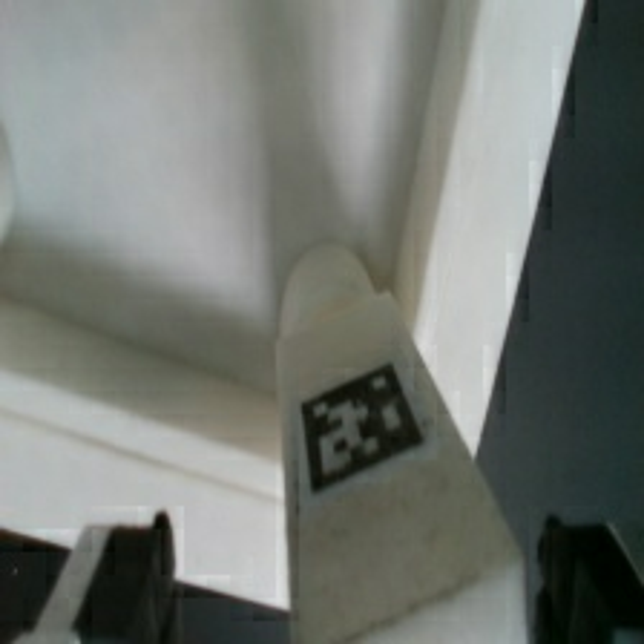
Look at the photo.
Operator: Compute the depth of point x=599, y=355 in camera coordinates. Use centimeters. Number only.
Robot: 17.1
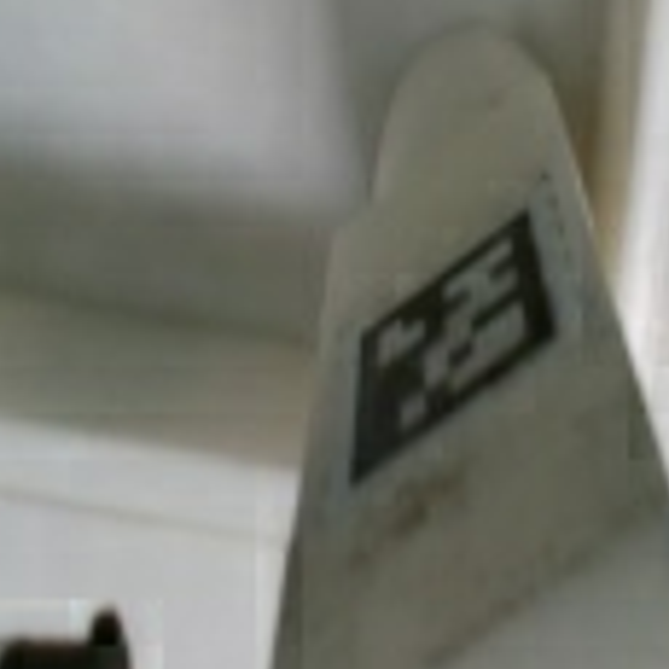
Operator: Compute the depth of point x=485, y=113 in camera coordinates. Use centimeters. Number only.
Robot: 12.5
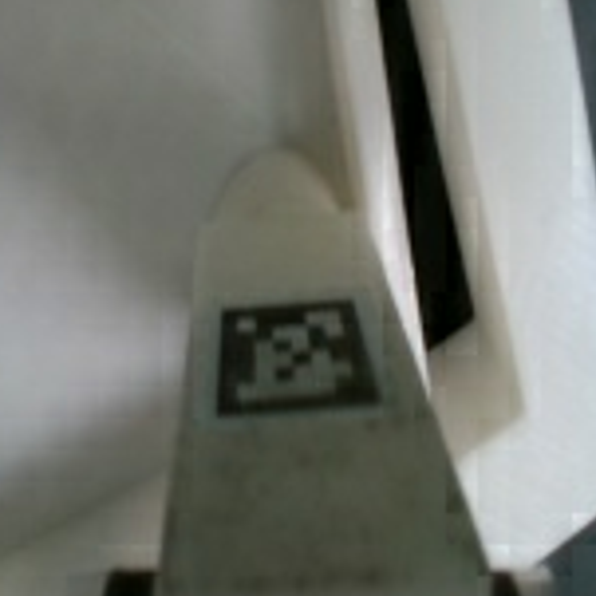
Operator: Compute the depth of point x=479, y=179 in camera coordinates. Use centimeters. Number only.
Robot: 12.0
